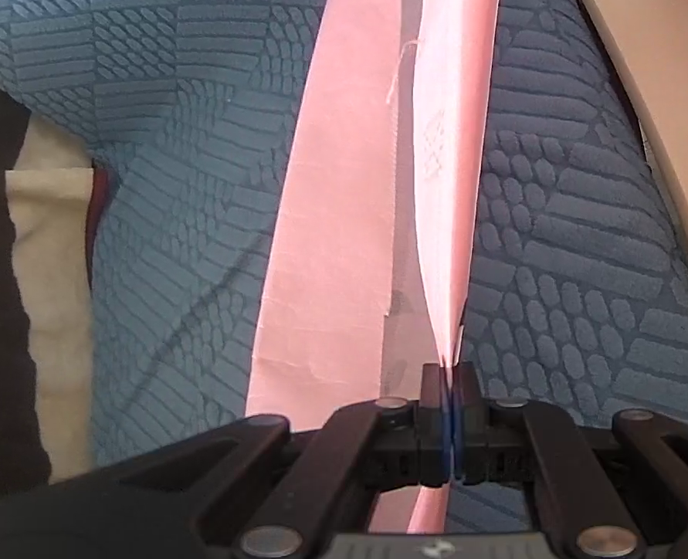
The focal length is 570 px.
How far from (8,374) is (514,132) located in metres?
0.358

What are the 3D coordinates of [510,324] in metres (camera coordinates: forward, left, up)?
(0.242, -0.073, -0.020)

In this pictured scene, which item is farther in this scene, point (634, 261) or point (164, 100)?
point (164, 100)

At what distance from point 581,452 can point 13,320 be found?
39.6cm

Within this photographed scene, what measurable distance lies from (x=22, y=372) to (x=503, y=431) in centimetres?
37.1

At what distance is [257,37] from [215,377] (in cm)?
22.9

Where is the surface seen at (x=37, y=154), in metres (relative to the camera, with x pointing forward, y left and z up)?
(0.398, 0.247, 0.095)

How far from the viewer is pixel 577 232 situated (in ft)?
0.778

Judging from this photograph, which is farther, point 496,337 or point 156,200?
point 156,200

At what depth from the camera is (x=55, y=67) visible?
349mm

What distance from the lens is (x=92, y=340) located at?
0.416 meters

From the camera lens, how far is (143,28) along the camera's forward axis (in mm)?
340

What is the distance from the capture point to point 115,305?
40.9cm

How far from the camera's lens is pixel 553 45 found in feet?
0.891

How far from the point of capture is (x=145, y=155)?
437 mm

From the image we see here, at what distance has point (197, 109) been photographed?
0.414 m

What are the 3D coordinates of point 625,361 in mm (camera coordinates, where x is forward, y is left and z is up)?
(210, -114, -35)

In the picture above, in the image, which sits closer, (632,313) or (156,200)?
(632,313)

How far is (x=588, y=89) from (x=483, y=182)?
0.073m

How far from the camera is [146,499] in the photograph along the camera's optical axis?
0.225ft

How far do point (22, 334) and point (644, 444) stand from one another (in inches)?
15.91
